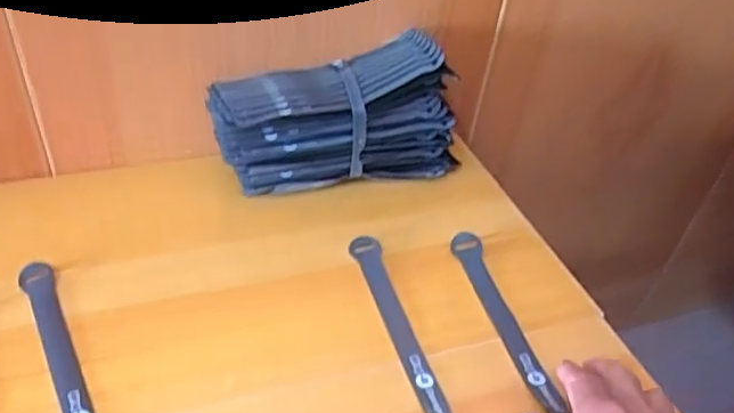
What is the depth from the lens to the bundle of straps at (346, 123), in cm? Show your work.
Edges: (216, 141), (455, 75)
Physical size across the line of sight ~ 22.8 cm
Size in the image = sqrt((455 - 216)**2 + (141 - 75)**2) = 248 px
Focal length ~ 660 px
Depth = focal length * physical size / size in the image = 660 * 22.8 / 248 = 60.7 cm
